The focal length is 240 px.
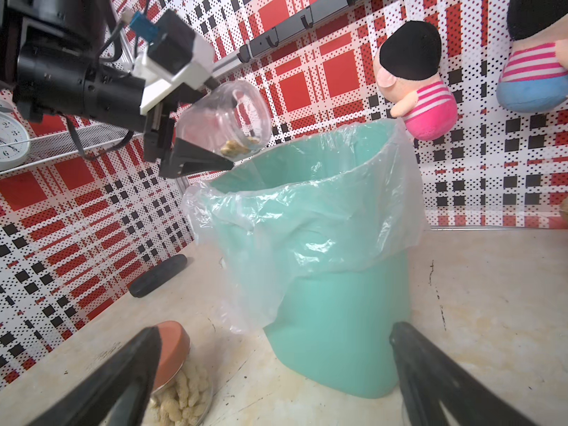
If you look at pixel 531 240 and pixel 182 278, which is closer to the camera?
pixel 531 240

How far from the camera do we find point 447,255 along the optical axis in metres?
0.451

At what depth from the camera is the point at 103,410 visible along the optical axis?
0.065 metres

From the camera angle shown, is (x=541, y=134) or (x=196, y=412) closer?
(x=196, y=412)

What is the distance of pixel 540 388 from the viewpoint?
0.832 ft

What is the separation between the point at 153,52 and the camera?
0.608ft

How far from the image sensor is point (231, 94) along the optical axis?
25.8 centimetres

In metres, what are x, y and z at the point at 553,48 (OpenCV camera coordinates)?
(0.333, -0.190, 0.307)

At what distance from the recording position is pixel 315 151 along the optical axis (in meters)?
0.390

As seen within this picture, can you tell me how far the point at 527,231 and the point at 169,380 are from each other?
24.07 inches

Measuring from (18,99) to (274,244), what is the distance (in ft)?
0.895

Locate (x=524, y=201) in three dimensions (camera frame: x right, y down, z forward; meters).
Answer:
(0.458, -0.022, 0.475)

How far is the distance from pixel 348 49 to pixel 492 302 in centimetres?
48.0

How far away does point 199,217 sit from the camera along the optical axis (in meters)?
0.236

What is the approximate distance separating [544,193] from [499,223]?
0.082 metres

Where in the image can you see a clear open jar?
[224, 118]

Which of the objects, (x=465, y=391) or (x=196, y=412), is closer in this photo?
(x=465, y=391)

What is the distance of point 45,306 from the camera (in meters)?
0.577
